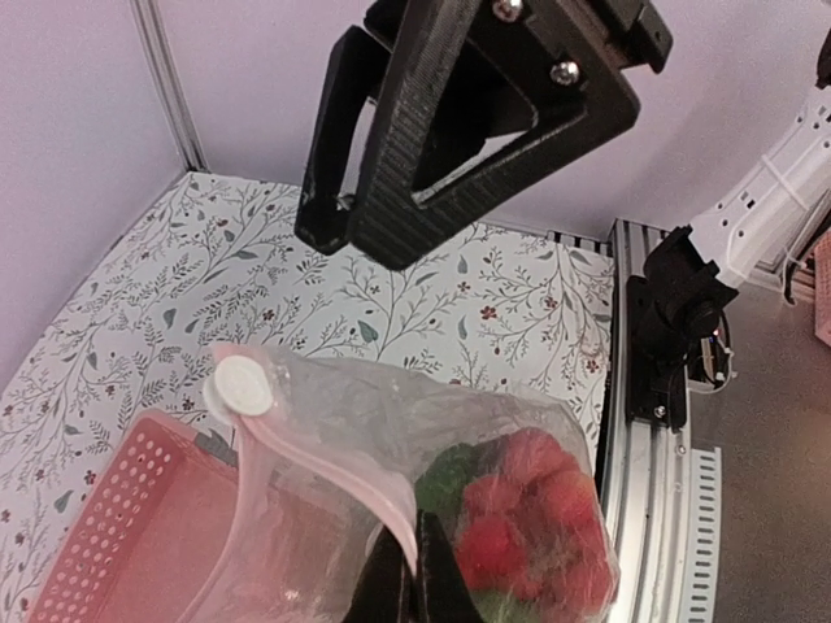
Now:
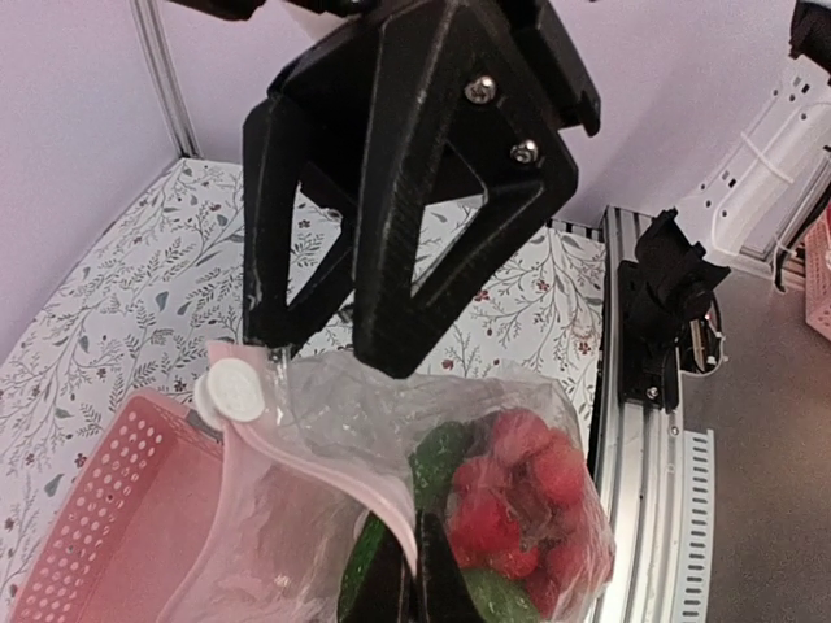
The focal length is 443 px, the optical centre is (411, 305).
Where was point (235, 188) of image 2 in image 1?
[242, 203]
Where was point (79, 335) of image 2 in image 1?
[88, 351]
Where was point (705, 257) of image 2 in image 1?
[718, 276]
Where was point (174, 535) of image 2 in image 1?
[183, 553]
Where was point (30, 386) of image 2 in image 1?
[39, 401]
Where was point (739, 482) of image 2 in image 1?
[746, 499]
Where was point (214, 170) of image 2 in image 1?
[221, 184]
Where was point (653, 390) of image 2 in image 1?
[661, 408]
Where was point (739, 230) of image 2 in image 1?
[754, 251]
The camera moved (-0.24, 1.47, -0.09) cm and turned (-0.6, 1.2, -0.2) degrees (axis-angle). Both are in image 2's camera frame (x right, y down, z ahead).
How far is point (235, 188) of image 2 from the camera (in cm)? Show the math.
In image 1: (242, 203)
Lens distortion: too large to triangulate
Estimated depth ≈ 61.9 cm
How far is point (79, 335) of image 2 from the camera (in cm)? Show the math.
In image 1: (88, 351)
Lens distortion: too large to triangulate
Estimated depth ≈ 45.0 cm
